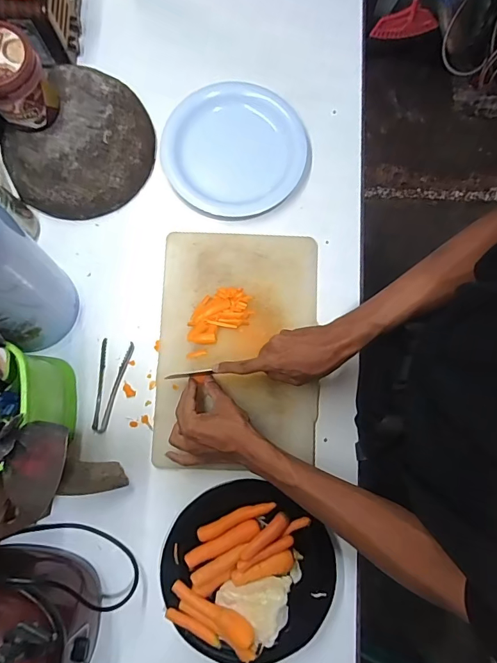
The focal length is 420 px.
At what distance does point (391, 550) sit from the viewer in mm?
394

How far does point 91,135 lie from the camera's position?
62.8cm

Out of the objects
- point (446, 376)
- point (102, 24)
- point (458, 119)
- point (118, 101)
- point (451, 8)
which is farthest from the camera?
point (458, 119)

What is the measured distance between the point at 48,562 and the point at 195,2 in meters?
0.908

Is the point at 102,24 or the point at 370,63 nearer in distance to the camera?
the point at 102,24

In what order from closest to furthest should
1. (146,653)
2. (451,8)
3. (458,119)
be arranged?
(146,653) < (451,8) < (458,119)

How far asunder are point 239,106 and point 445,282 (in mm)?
441

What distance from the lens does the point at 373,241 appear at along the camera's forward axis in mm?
1628

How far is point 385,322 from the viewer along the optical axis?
48.5 cm

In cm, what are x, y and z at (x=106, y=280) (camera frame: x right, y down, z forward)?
(-21.4, -7.5, 65.7)

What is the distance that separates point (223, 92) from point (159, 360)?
1.416 feet

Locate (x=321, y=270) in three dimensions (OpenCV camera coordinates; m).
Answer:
(0.116, -0.095, 0.661)

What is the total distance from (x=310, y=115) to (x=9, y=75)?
0.425m

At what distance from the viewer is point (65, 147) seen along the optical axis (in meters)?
0.625

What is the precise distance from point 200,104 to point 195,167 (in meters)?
0.102

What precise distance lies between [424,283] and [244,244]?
0.936ft

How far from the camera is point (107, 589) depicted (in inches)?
22.46

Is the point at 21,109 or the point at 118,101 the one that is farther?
the point at 118,101

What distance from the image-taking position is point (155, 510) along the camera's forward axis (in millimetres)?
602

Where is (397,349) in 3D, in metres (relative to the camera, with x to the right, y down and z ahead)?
(0.172, 0.021, 0.475)

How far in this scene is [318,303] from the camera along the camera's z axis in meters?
0.646

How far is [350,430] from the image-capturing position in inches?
22.94

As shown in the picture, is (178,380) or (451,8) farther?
(451,8)
